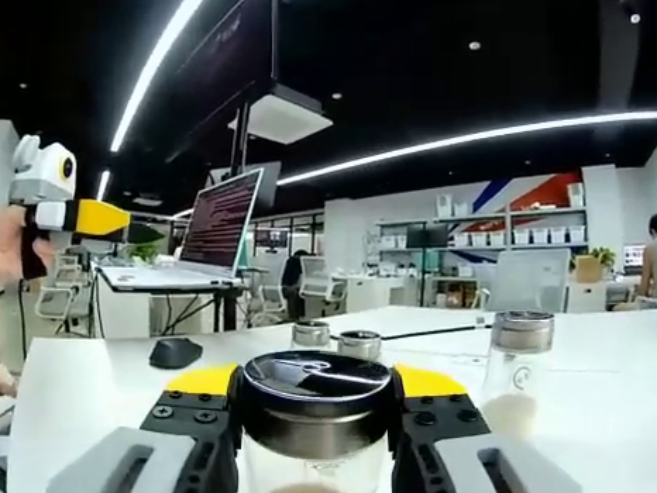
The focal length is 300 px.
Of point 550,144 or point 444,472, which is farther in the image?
point 550,144

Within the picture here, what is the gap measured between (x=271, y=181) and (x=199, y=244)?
1303 millimetres

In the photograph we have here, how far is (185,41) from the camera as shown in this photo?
201.0 centimetres

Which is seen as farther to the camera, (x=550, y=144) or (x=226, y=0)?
(x=550, y=144)

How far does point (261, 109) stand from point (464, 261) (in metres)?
4.062

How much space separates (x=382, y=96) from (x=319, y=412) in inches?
137.29

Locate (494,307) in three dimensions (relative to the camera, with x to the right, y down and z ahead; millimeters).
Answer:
(856, 322, 1347)

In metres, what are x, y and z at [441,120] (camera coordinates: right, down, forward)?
(1.495, -1.627, 3.435)

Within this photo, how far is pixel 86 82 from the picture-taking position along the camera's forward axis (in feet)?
7.142

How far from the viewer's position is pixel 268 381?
93 millimetres

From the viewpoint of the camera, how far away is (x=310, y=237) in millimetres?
5847

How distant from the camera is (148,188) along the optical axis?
501.0 centimetres

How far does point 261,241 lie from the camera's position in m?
5.492

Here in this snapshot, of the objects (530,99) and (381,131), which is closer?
(530,99)

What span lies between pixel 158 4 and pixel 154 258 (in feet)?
7.691

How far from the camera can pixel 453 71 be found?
245.1 centimetres

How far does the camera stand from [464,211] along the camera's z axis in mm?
4902

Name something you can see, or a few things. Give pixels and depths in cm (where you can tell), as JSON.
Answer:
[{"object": "glass seasoning bottle", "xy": [309, 489]}, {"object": "black mouse", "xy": [174, 351], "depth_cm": 37.0}]
